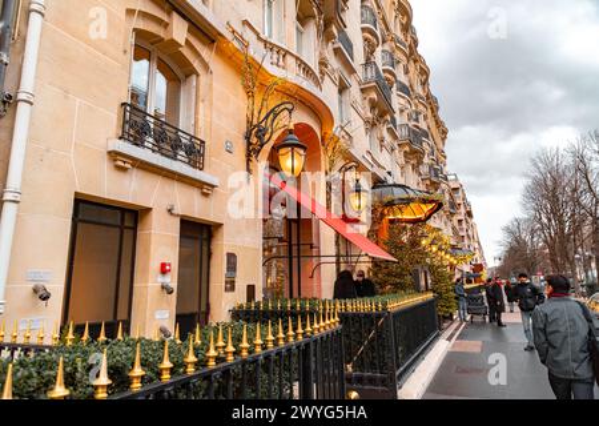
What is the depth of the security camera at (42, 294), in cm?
390.0
